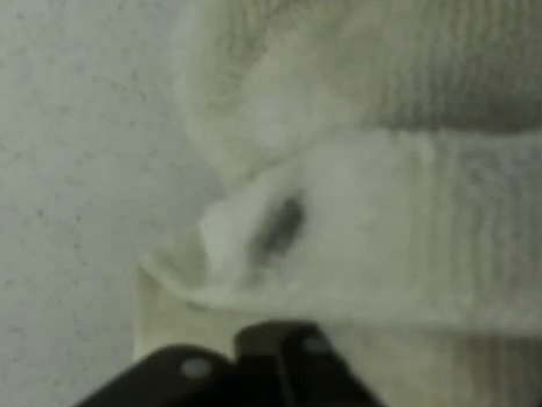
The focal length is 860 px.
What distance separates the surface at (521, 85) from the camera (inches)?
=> Depth: 5.5 inches.
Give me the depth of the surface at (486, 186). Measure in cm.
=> Depth: 12.2 centimeters.
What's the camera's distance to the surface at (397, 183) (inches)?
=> It's about 4.9 inches away.
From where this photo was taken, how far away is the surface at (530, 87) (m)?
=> 0.140 meters or so.
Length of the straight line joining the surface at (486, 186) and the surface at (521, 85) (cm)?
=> They're about 2.5 centimeters apart.
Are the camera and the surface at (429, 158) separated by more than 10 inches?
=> No.
